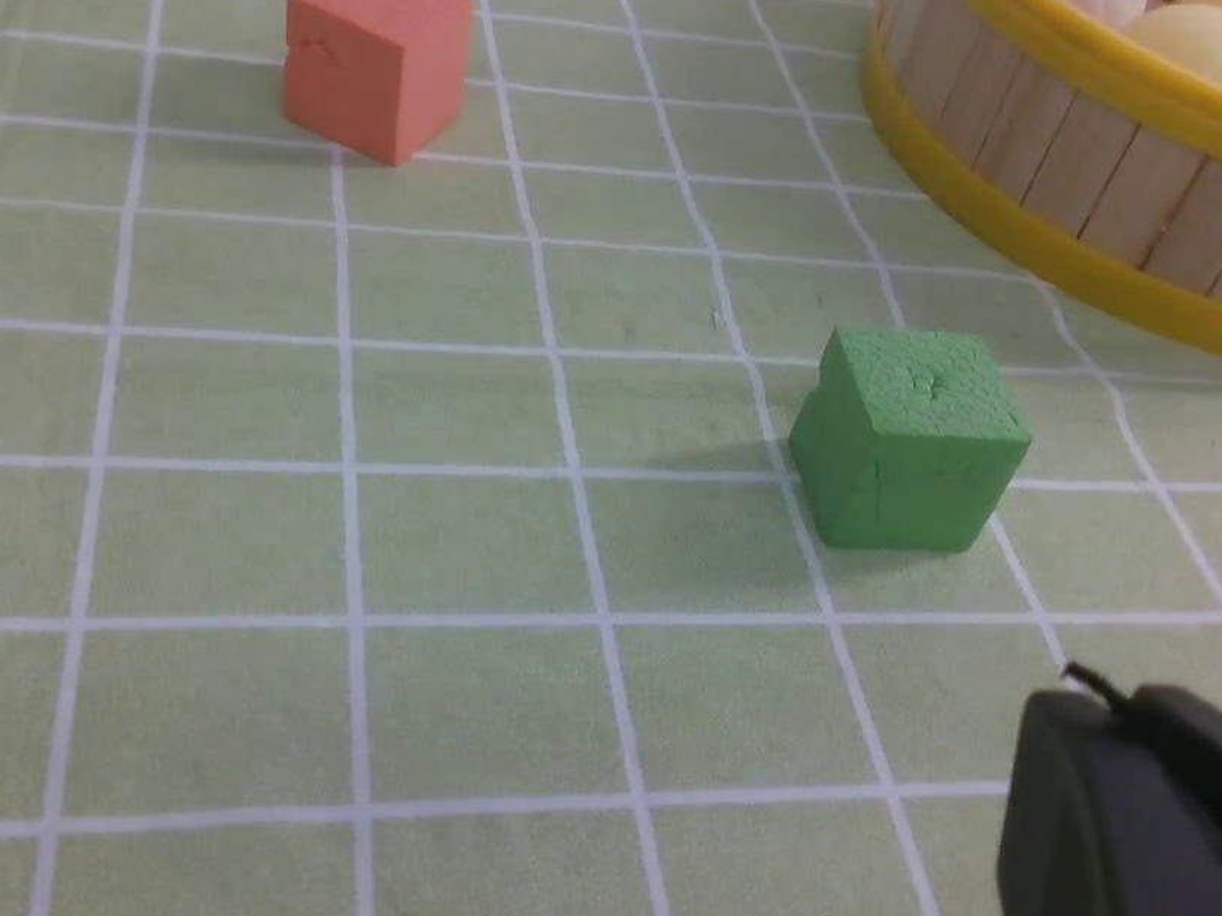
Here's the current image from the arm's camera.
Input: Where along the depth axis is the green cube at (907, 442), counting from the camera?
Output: I'd say 26.5 cm.
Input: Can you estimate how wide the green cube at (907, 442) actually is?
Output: I'd say 5.1 cm.
